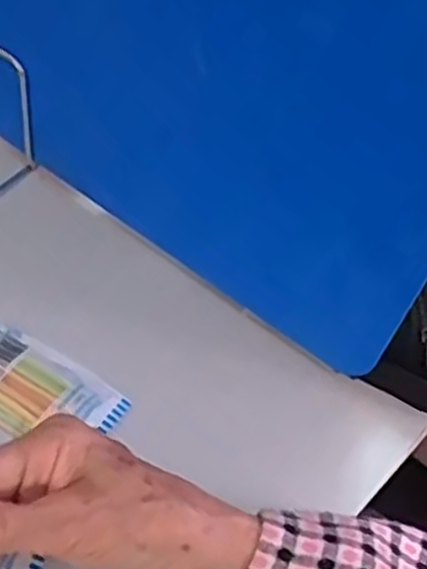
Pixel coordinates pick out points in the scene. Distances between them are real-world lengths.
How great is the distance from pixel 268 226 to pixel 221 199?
3.1 cm

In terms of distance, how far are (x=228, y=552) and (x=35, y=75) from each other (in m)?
0.297

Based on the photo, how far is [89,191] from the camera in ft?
1.618

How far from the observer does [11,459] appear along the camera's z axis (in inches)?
12.05

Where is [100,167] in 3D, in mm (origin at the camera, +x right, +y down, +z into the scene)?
(-69, -71, 478)

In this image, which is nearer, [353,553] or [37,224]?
[353,553]

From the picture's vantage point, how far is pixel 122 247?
17.95 inches

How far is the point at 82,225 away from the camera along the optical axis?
45.7 centimetres

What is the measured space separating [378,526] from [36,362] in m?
0.187

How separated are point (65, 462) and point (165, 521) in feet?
0.146

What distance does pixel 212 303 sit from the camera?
445 mm

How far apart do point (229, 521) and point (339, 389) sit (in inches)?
5.48

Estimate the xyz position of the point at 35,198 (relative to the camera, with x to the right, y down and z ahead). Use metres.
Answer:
(-0.106, -0.051, 0.466)

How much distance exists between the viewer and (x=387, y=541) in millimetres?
343

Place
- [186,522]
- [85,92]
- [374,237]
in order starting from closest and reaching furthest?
[186,522] < [374,237] < [85,92]

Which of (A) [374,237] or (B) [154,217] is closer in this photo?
(A) [374,237]

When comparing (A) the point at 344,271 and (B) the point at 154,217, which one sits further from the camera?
(B) the point at 154,217

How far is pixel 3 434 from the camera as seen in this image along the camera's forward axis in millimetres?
379

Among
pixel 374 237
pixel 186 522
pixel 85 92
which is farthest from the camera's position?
pixel 85 92

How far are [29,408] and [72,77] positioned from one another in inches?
7.51

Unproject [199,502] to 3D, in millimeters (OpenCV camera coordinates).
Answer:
(-5, 86, 308)

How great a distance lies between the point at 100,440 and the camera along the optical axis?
31.3cm

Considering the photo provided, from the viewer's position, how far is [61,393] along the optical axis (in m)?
0.398
